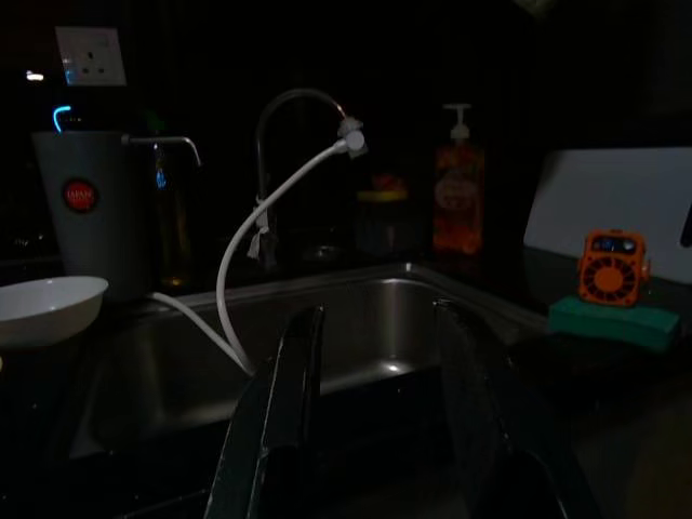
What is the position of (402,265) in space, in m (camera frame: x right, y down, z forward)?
(0.105, 0.025, 0.828)

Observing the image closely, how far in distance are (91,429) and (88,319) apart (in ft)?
0.489

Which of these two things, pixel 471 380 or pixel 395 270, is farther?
pixel 395 270

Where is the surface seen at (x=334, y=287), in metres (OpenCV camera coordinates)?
(-0.021, 0.061, 0.759)

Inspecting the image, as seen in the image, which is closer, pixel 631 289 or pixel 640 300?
pixel 631 289

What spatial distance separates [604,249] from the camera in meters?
0.488

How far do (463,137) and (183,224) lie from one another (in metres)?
0.500

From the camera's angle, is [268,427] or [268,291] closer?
[268,427]

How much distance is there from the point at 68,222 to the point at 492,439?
0.652 metres

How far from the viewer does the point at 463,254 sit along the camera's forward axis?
813 millimetres

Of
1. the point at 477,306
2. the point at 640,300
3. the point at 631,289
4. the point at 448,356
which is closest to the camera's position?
the point at 448,356

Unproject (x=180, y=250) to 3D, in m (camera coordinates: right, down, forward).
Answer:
(-0.270, -0.003, 0.704)

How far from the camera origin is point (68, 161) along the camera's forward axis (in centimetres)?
56.0

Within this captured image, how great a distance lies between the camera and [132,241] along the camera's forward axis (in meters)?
0.624

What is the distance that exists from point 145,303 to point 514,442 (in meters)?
0.697

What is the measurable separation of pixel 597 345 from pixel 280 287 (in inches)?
18.70

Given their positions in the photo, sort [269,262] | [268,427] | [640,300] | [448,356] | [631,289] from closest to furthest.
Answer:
[268,427], [448,356], [631,289], [640,300], [269,262]

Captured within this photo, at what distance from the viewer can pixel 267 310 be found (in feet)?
2.356

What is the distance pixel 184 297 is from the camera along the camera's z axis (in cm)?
69.3

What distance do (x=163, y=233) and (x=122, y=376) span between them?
22.3cm

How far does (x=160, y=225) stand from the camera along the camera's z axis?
679 millimetres

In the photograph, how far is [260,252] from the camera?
0.766 metres

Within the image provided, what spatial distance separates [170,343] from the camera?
660 millimetres
